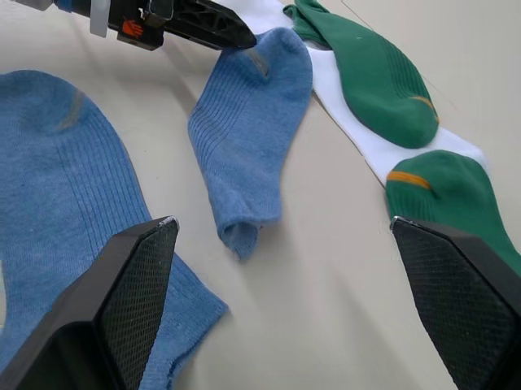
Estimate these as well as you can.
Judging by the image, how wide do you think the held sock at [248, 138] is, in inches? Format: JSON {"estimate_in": 2.9}
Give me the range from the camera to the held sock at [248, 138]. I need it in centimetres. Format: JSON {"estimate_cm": 22.6}
